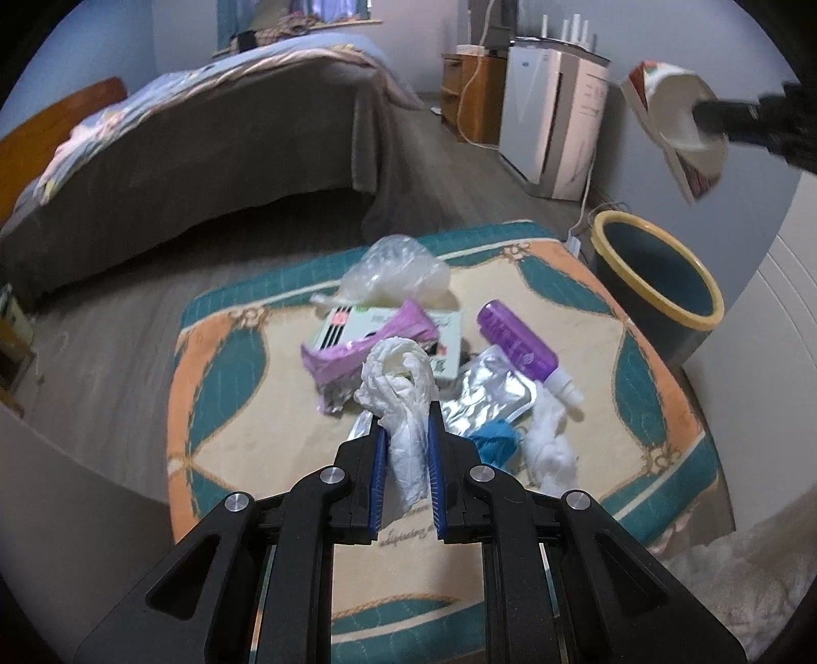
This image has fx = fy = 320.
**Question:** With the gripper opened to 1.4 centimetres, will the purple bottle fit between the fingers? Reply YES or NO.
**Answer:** NO

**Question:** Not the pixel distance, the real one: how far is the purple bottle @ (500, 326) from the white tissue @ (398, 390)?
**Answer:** 19.6 centimetres

